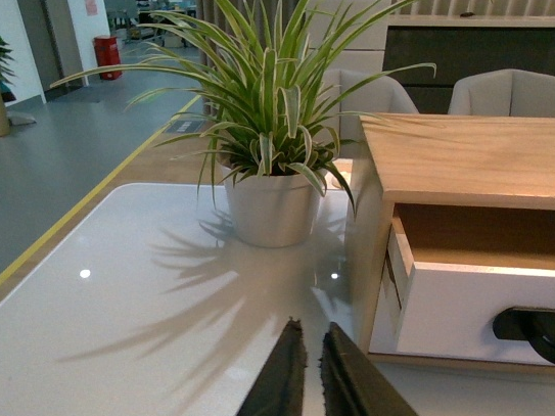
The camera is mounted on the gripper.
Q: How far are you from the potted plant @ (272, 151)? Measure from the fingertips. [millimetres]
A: 420
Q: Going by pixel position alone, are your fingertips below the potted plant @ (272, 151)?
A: yes
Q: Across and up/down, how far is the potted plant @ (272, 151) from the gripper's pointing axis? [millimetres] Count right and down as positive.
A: [-7, 76]
